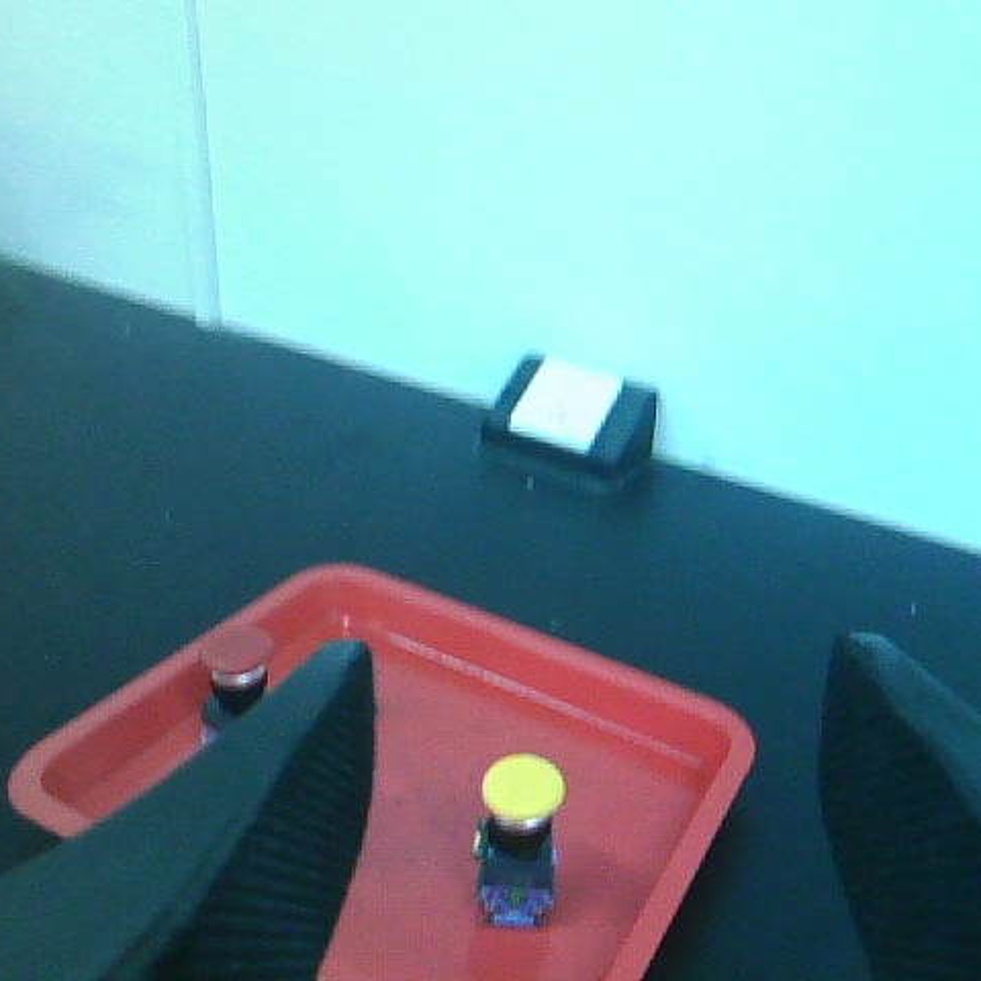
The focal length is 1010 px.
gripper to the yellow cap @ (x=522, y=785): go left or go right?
left
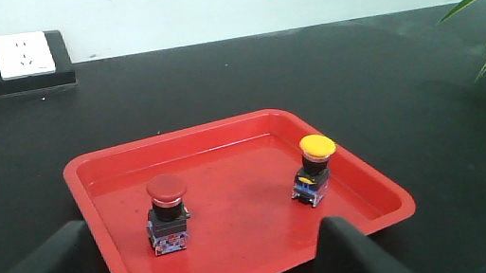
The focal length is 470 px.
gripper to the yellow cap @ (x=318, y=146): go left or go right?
right
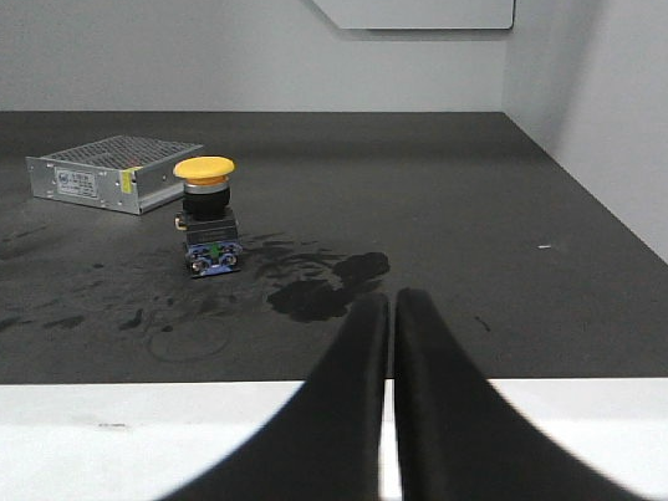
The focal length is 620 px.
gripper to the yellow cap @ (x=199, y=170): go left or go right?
left
